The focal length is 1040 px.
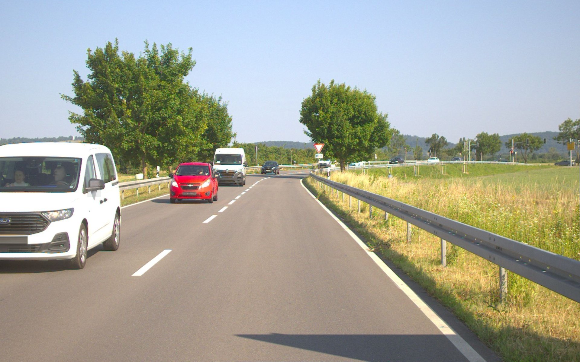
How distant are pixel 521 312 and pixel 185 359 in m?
3.95

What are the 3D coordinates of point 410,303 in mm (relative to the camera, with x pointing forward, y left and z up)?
(11416, -1347, -1379)

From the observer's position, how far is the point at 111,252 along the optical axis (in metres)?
17.1

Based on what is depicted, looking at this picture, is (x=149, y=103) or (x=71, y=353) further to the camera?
(x=149, y=103)

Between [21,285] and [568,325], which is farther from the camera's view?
[21,285]

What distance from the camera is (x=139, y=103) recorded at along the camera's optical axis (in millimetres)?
71976

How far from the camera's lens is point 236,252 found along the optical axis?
17200 mm

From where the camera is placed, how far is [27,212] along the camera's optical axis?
14.7 metres

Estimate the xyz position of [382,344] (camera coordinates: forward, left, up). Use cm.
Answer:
(878, -80, -141)

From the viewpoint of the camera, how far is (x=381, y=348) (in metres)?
8.49

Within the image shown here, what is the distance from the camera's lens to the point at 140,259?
1599 centimetres

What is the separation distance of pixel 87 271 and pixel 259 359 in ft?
22.0

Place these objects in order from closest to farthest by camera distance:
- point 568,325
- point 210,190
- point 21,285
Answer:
1. point 568,325
2. point 21,285
3. point 210,190

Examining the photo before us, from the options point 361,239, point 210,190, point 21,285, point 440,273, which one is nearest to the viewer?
point 21,285

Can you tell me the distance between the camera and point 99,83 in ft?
222

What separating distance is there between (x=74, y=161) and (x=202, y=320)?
693 cm

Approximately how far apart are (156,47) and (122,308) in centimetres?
6213

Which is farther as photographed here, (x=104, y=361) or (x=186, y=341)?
(x=186, y=341)

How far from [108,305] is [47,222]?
13.4 ft

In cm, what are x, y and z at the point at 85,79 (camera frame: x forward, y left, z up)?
(7004, 1368, 660)

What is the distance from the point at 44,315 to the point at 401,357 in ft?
12.8

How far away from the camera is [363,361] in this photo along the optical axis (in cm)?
793

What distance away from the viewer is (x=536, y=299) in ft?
34.9
